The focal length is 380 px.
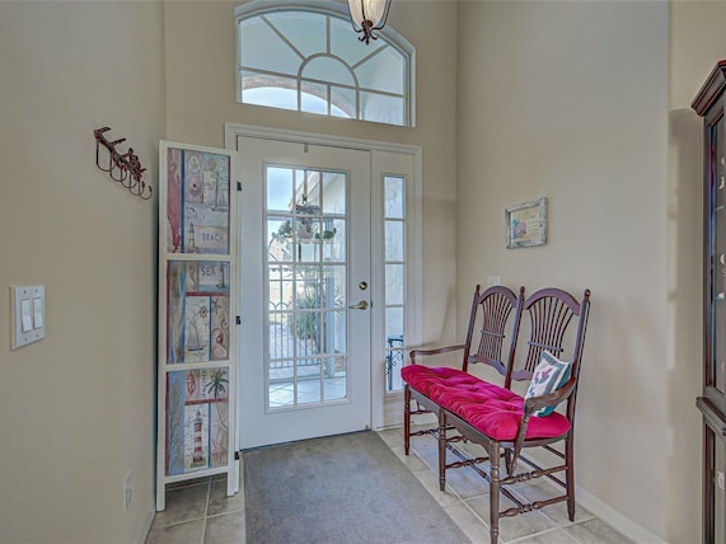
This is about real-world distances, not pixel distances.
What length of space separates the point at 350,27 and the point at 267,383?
8.96 ft

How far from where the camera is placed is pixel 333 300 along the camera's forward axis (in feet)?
9.32

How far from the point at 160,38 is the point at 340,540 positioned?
2.91 metres

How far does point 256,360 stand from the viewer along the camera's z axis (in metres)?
2.63

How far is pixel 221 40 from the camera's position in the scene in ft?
8.32

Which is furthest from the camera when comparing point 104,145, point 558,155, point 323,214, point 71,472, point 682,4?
point 323,214

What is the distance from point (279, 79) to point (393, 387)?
2.45 metres

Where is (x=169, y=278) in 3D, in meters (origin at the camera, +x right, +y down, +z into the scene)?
(-1.02, 0.04, 2.01)

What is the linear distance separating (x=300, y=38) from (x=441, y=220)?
5.64 feet

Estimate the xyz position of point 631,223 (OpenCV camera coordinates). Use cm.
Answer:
(122, -22, 176)

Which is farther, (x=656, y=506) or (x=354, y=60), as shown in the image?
(x=354, y=60)

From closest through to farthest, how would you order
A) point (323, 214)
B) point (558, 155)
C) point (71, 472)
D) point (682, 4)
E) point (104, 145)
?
1. point (71, 472)
2. point (104, 145)
3. point (682, 4)
4. point (558, 155)
5. point (323, 214)

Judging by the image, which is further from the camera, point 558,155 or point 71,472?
point 558,155

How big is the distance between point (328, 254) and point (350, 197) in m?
0.46

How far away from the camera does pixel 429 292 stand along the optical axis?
306cm

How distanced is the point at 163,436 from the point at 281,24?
9.17 ft

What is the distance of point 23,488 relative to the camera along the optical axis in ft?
2.63

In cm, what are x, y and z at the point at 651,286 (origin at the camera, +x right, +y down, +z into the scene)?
(125, 6, 167)

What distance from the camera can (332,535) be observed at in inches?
69.8

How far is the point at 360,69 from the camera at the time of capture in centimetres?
297

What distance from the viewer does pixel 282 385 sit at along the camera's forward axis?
272cm

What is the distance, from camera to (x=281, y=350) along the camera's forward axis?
8.90 ft
